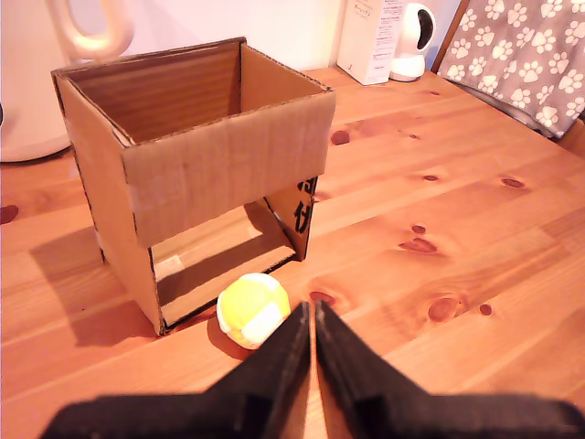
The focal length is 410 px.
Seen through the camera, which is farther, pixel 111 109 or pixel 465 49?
pixel 465 49

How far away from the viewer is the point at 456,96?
720 millimetres

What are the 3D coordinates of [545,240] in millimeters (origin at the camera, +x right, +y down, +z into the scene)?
(276, 20, 458)

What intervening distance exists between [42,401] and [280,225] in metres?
0.23

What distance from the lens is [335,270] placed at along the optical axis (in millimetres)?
396

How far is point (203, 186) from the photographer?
0.26m

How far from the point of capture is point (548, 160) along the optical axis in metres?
0.59

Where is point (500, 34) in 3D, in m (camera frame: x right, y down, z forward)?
(0.339, -0.312, 0.685)

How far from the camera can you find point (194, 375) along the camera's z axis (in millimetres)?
308

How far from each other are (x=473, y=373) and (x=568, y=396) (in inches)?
2.91

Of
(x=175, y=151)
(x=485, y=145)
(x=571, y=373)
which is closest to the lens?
(x=175, y=151)

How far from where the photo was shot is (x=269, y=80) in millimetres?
317

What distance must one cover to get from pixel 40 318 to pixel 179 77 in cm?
21.9

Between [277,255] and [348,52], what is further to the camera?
[348,52]

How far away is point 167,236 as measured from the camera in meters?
0.27

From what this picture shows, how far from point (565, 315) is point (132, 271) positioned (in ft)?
1.25

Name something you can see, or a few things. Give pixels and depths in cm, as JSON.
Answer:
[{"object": "footbag", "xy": [253, 310], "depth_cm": 31.2}, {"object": "cardboard dice tower", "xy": [228, 169], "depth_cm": 26.6}]

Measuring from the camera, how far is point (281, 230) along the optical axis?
0.40 m
